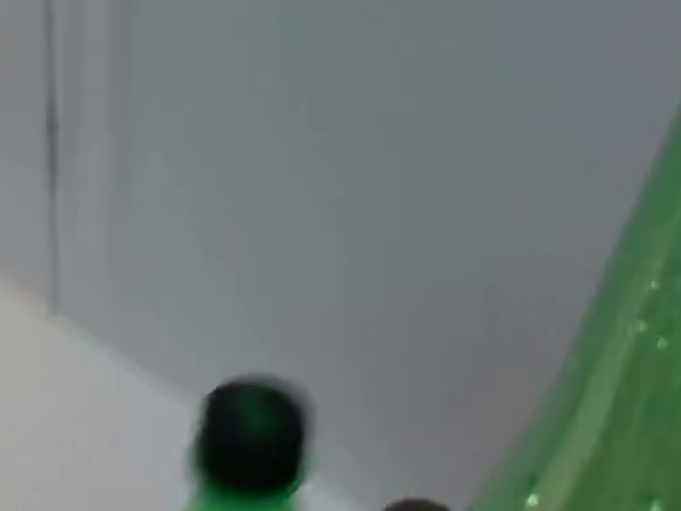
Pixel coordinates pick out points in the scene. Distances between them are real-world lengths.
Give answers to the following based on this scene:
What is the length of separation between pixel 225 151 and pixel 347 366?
0.409 ft

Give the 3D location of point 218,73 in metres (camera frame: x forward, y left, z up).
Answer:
(0.517, 0.058, 0.087)

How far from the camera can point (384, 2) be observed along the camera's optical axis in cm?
44.6

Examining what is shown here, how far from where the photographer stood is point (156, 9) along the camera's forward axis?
20.72 inches

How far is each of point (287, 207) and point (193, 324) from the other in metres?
0.12

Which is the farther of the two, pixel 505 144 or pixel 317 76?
pixel 317 76

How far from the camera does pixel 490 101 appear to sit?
434mm

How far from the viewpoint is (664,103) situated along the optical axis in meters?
0.39

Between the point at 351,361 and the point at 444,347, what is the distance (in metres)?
0.06

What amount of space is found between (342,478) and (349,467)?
0.01 metres

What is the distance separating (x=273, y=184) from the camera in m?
0.52

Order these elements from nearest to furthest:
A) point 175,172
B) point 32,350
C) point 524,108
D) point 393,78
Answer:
1. point 524,108
2. point 393,78
3. point 175,172
4. point 32,350

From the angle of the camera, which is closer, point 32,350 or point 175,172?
point 175,172

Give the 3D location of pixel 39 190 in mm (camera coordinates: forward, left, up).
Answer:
(646, 181, 40)

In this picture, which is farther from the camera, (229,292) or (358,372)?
(229,292)

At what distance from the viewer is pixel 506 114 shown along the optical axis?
1.417ft

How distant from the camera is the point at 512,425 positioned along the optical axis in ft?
1.62

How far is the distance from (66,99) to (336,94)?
0.19 m

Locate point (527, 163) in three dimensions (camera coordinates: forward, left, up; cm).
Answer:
(43.4, -7.5, 3.7)

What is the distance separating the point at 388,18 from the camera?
44.8 centimetres

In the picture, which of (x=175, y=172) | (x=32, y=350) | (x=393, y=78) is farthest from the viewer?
(x=32, y=350)

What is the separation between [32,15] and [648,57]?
34.3cm

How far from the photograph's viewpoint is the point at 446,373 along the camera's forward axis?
505 millimetres
